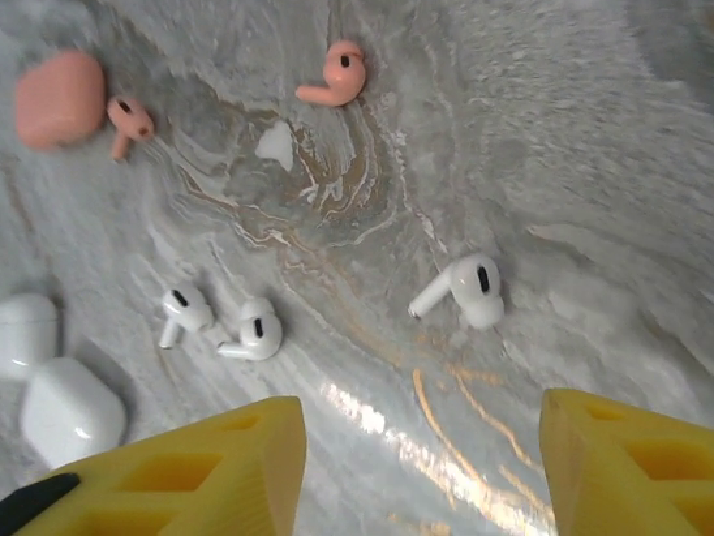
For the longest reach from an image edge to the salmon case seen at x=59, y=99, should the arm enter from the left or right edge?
right
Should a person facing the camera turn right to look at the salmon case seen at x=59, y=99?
yes
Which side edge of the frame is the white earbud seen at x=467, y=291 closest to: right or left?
right
